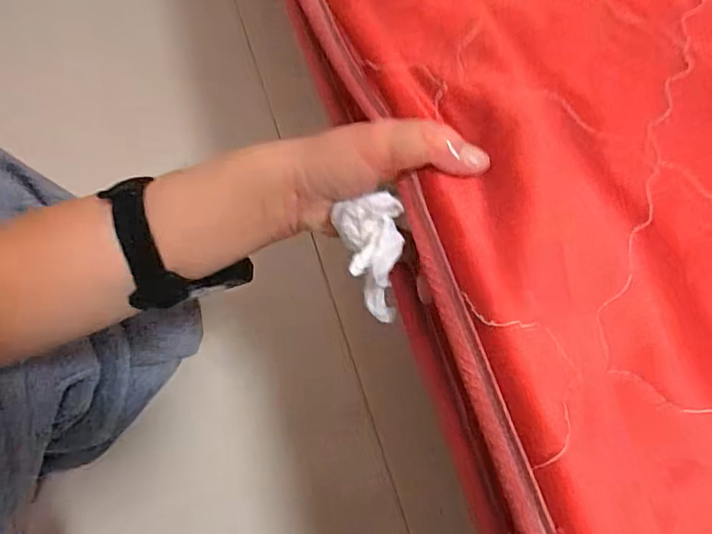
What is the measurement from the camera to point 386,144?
0.23 metres

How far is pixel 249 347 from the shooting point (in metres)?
0.71

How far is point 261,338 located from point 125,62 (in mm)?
1221

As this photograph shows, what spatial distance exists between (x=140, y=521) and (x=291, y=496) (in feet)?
0.61

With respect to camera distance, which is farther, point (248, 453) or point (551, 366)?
point (248, 453)

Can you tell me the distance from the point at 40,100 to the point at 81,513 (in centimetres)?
137.5

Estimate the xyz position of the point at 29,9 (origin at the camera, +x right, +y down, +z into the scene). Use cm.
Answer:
(-91.5, -72.2, 139.1)

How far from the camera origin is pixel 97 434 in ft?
1.99

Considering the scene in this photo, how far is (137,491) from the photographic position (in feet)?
2.12

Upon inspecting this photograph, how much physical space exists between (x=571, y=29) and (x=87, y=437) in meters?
0.65

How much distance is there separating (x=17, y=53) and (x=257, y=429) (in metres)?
1.40

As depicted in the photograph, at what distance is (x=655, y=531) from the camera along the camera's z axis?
166mm

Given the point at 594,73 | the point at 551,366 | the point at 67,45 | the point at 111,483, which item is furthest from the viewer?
the point at 67,45

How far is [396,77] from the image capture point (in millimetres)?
262

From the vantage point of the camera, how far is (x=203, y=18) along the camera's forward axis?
139.0 centimetres

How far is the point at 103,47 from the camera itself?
4.840 feet

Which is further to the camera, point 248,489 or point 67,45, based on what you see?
point 67,45

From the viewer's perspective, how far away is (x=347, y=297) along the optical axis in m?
0.70

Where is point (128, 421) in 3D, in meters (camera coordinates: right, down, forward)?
(-0.295, 0.201, 0.653)

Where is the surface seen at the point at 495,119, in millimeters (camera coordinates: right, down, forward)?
(65, -69, 226)

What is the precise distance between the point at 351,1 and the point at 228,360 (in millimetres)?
535

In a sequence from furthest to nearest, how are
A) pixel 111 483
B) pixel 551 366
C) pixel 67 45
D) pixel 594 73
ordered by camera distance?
pixel 67 45 > pixel 111 483 > pixel 594 73 > pixel 551 366
